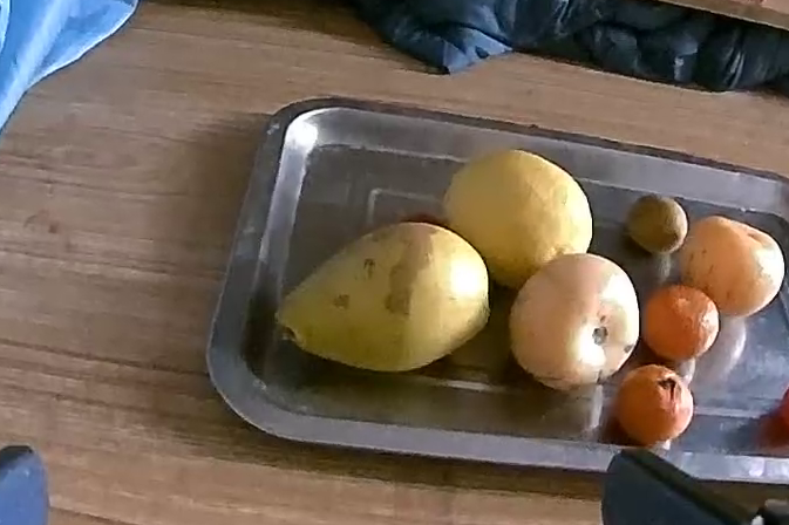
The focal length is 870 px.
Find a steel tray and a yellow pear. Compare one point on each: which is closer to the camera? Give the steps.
Steel tray: at (340, 169), depth ≈ 41.2 cm
Yellow pear: at (406, 297), depth ≈ 29.1 cm
Compare the depths: 29.1 < 41.2
Closer: yellow pear
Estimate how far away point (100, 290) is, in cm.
33.7
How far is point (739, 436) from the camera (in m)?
0.312
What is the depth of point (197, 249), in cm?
36.1
